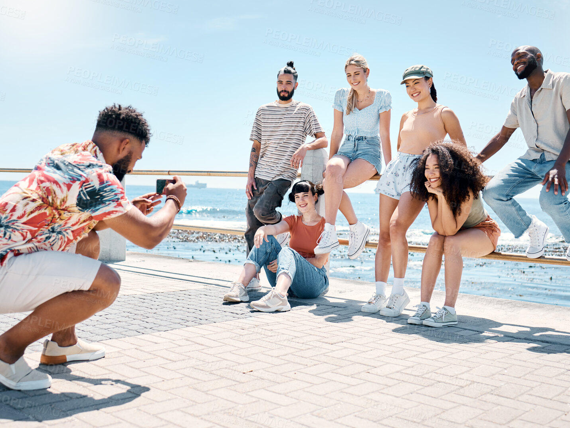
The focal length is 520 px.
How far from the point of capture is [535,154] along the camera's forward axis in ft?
12.4

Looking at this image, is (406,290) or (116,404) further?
(406,290)

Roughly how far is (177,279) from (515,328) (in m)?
3.38

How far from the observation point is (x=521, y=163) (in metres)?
3.81

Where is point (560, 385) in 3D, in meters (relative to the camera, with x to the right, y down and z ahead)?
(1.35, 0.85, 2.60)

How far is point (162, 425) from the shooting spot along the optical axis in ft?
6.49

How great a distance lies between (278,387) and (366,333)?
49.3 inches

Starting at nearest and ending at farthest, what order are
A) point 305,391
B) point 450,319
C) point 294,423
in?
point 294,423
point 305,391
point 450,319

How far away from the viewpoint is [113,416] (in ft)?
6.74

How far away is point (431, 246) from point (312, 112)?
192cm

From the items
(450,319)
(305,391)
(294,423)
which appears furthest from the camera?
(450,319)

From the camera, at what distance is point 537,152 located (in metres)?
3.79

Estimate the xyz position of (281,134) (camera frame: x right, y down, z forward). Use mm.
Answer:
(-38, -780, 5069)

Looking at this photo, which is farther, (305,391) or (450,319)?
(450,319)

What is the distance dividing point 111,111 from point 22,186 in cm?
58

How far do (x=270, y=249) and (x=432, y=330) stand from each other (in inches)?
62.0

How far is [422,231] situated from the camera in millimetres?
34155

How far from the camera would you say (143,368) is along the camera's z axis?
2689 mm

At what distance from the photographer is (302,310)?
424 cm

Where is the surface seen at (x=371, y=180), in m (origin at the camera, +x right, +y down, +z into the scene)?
(0.76, -0.30, 4.59)

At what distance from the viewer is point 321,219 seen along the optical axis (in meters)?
4.69

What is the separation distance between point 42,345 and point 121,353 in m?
0.51

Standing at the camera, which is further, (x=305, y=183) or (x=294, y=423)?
(x=305, y=183)
